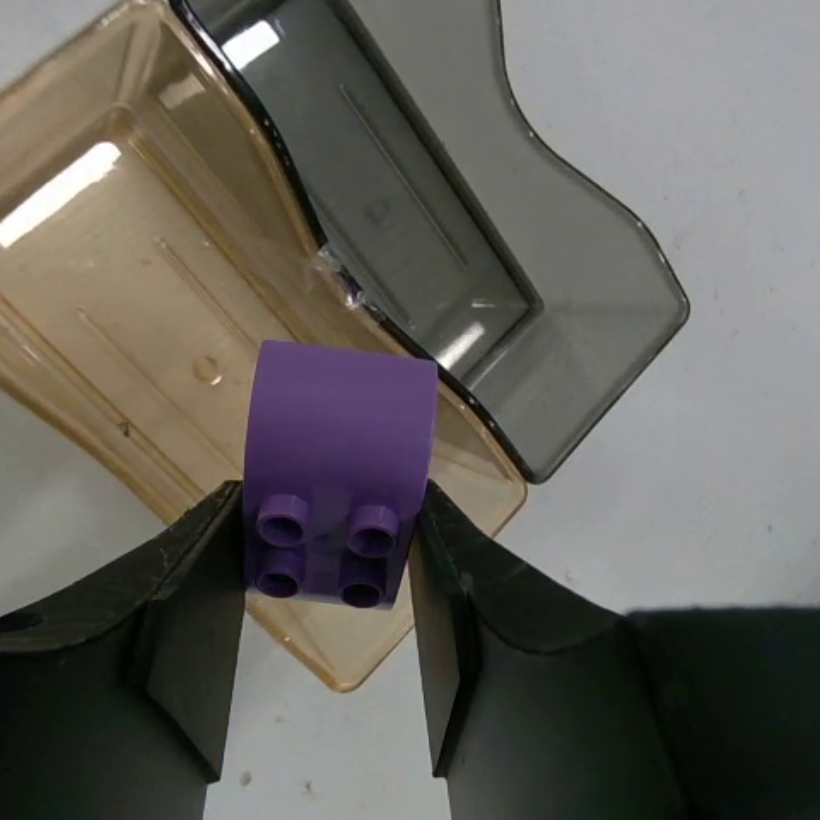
In this photo, which way must the amber-orange bin at (91, 291) travel vertically to reach the small purple studded brick at (333, 462): up or down? Down
Toward which side of the frame must the smoky grey bin at (484, 257) be moved to get to the small purple studded brick at (333, 462)? Say left or right. Left
To get to the small purple studded brick at (333, 462), must the amber-orange bin at (91, 291) move right or left in the picture? Right
Would the fingertips end up short of the smoky grey bin at (484, 257) if the gripper moved forward exactly 7 centimetres? Yes
To reach the small purple studded brick at (333, 462), which is stationary, would the smoky grey bin at (484, 257) move closer to the camera or farther from the camera? Closer
